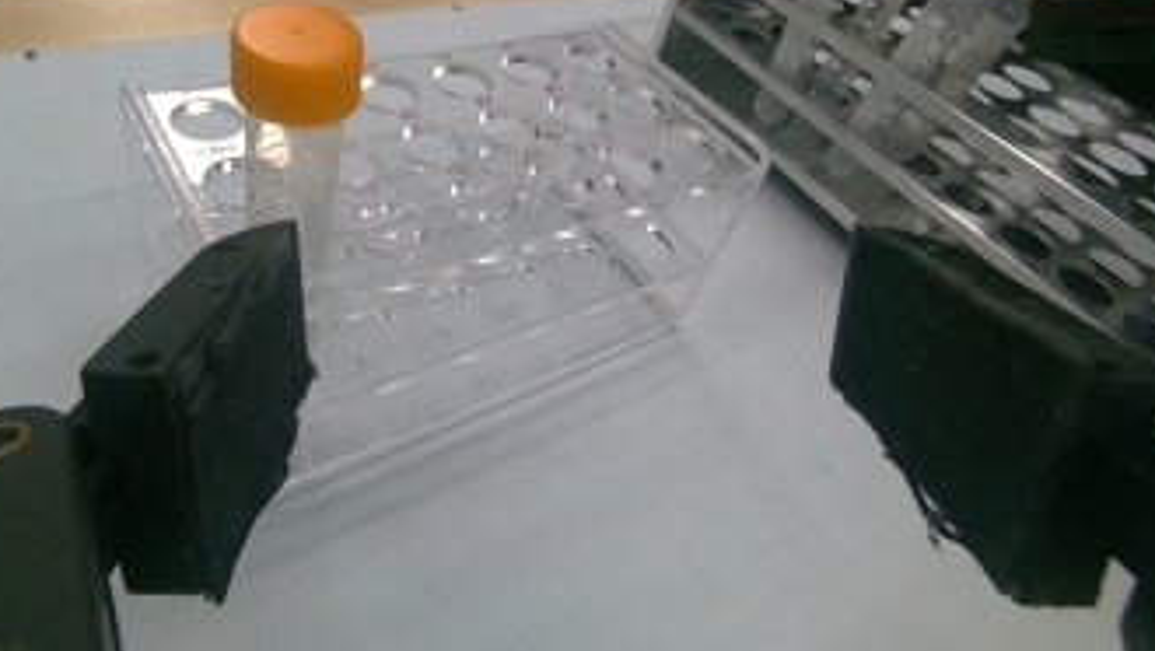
Operator: Determine the physical width of the orange cap located at (295, 40). A rough figure will do. Spell it out.
Robot: Twenty millimetres.
Operator: Check which of the orange cap located at (295, 40) and the perforated metal rack located at (1048, 176) is farther from the camera.
Robot: The perforated metal rack.
